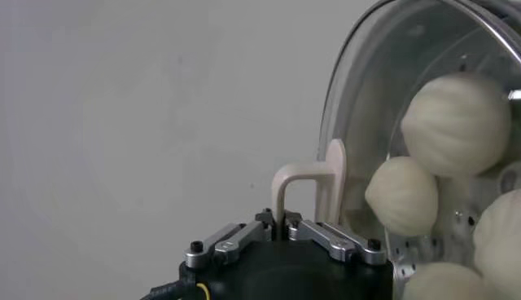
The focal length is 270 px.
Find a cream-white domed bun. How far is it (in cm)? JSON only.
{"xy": [457, 121], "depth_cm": 17.5}
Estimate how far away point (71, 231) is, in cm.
53.2
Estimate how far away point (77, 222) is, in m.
0.529
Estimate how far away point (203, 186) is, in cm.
51.0
